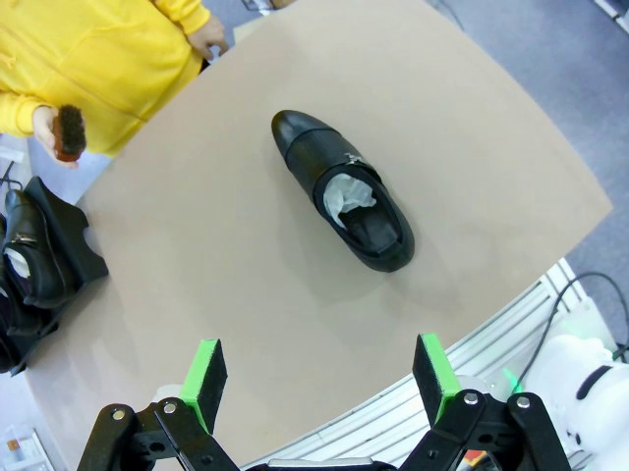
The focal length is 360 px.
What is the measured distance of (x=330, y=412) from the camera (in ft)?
1.480

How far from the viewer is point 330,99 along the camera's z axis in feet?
1.647

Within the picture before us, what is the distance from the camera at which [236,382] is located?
1.622 ft

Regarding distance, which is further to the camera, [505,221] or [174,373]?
[174,373]

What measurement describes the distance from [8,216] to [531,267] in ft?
2.823

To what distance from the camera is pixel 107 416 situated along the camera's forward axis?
8.4cm

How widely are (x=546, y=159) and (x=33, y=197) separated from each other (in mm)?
851

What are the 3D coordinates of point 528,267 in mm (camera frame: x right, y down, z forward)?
(275, 32, 405)

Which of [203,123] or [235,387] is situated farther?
[203,123]

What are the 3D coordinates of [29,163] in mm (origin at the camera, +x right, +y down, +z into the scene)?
(-2243, -624, 2118)

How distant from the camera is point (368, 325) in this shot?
454mm

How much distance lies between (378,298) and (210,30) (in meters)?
0.651

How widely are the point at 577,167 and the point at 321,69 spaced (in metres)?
0.408

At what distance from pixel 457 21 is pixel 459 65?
1.250 m

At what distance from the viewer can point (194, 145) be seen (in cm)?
55.8

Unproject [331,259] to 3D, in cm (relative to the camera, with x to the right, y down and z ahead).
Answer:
(2.2, 2.3, 47.6)

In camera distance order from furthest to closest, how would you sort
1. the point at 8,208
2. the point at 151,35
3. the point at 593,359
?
the point at 151,35
the point at 8,208
the point at 593,359

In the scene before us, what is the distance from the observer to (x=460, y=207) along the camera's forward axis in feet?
1.435

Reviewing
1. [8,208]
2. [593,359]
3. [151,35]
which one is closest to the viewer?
[593,359]

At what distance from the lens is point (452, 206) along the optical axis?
1.444 ft

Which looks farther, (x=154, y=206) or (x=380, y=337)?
(x=154, y=206)

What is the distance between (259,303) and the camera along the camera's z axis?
1.630ft

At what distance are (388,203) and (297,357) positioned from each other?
0.800 ft
